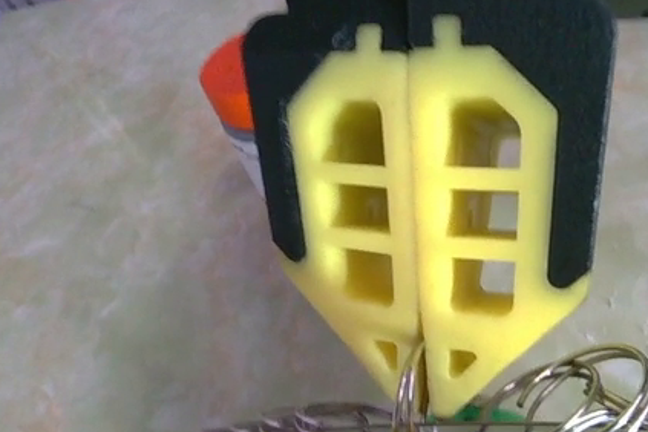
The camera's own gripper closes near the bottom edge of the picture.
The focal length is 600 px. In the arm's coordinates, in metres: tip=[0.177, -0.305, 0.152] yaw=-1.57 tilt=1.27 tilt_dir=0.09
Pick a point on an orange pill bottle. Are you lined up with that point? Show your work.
Orange pill bottle: pixel (224, 83)
Going straight down, the gripper lands: below the image
Error right in the image ≈ -0.075 m
Error up in the image ≈ 0.172 m
Image right, in the arm's axes = (cos(yaw), sin(yaw)) = (cos(-1.57), sin(-1.57)) = (0.001, -1.000)
Image up, in the arm's axes = (-sin(yaw), cos(yaw)) = (1.000, 0.001)
Move = error right × image right + error up × image up = -0.075 × (0.001, -1.000) + 0.172 × (1.000, 0.001) = (0.172, 0.075) m
Goal = tip + move = (0.177, -0.305) + (0.172, 0.075) = (0.349, -0.230) m
Distance to move = √(0.172² + 0.075²) = 0.188 m
Lined up (within 0.02 m)? 0.188 ≥ 0.02, so no
